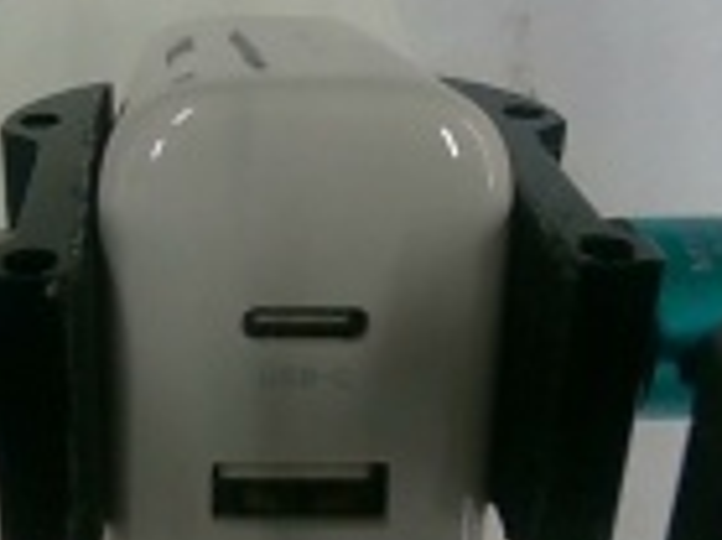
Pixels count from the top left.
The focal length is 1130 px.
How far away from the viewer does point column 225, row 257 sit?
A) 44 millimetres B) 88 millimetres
B
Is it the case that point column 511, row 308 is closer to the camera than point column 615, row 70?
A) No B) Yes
B
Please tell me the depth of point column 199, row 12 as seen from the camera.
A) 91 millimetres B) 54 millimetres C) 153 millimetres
C
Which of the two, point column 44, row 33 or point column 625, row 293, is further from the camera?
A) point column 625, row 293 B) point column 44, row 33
B
